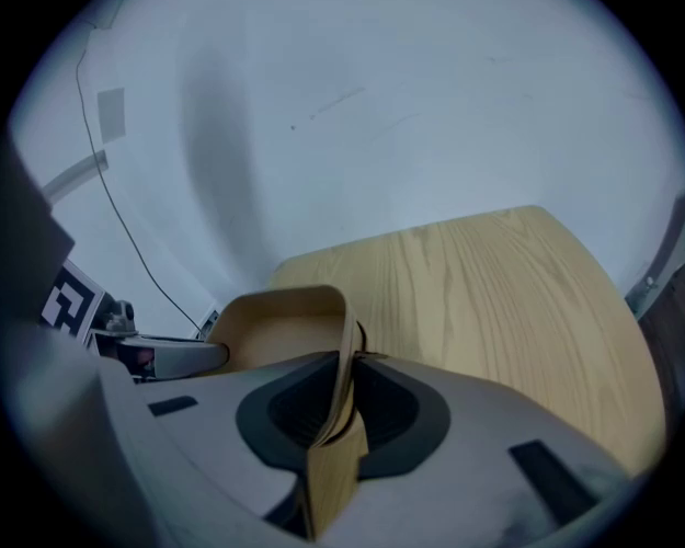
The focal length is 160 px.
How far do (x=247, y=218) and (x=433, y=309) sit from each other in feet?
1.426

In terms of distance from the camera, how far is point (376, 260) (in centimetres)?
27.1

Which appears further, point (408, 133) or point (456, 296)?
point (408, 133)

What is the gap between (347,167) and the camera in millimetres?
244

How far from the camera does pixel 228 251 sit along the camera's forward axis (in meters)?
0.482

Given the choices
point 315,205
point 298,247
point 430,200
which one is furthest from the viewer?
point 298,247

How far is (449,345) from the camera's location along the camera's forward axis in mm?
134

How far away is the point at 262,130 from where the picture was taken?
22.1 centimetres

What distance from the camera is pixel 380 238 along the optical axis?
12.14 inches

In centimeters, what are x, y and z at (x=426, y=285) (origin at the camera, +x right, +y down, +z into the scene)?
(10.6, 1.5, 19.4)

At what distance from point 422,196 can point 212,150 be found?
17.48 inches

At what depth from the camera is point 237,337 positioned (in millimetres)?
165

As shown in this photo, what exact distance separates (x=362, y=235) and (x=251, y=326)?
10.00 inches

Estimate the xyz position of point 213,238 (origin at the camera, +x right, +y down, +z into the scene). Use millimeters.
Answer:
(-422, -114, 456)

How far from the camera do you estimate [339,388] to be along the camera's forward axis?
0.306ft

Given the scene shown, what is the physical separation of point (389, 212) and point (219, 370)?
0.343 m

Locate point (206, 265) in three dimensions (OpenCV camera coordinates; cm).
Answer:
(-55.9, -3.1, 57.2)

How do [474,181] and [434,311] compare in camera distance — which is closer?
[434,311]

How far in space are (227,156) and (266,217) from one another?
0.163 metres

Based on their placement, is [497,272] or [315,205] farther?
[315,205]

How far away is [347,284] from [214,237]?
18.92 inches

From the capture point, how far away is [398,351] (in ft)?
0.506

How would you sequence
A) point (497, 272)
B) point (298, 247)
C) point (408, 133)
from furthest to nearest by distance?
point (298, 247) > point (408, 133) > point (497, 272)
